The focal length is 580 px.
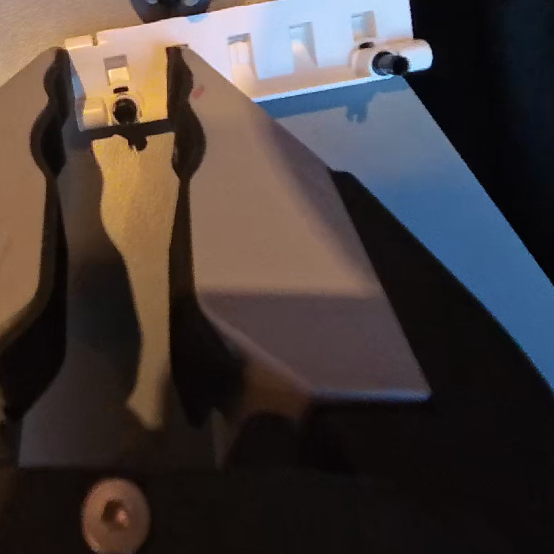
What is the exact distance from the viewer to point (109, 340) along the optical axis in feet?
0.473

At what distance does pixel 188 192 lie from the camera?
0.091 metres

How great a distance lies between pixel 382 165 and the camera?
157 millimetres

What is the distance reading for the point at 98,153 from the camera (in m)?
0.141

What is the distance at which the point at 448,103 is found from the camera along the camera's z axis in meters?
0.215
